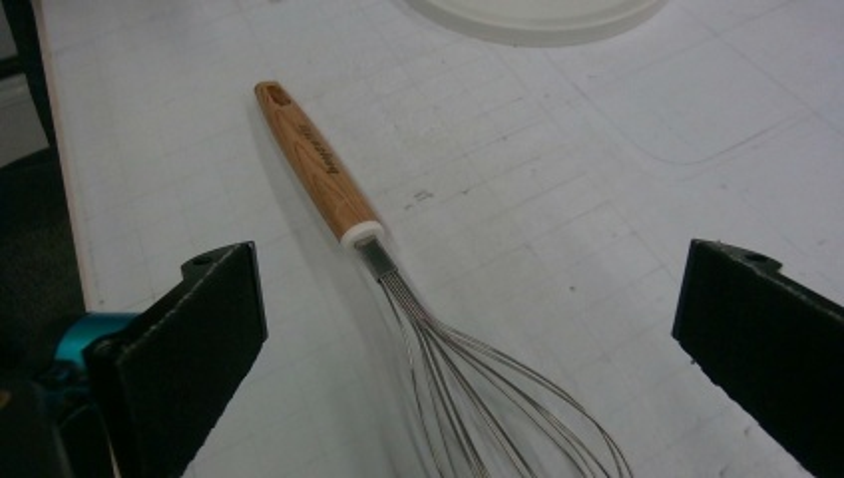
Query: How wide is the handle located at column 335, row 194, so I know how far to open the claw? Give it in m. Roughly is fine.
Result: 0.02
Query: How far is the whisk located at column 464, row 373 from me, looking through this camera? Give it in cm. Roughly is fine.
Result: 17
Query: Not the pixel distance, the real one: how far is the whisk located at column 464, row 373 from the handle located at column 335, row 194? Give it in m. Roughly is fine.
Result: 0.09
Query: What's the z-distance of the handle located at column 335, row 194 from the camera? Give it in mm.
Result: 192
